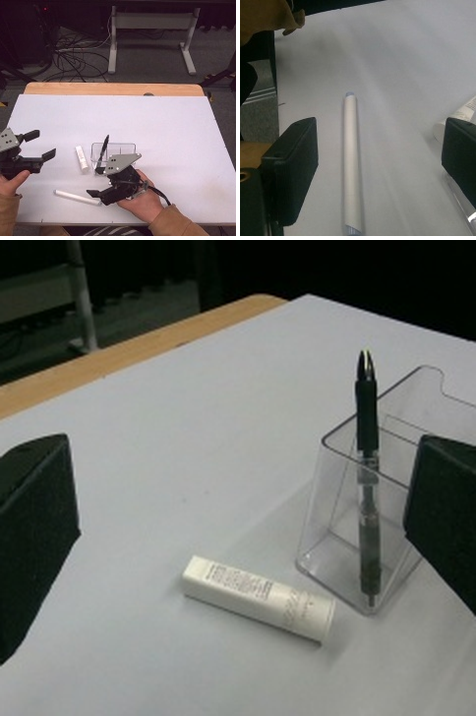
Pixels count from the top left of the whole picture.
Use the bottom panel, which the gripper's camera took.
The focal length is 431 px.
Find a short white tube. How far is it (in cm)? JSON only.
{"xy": [260, 598], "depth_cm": 24.2}
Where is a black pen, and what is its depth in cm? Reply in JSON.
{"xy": [367, 478], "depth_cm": 20.6}
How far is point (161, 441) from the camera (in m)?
0.392
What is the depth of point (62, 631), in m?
0.248
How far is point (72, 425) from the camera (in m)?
0.411
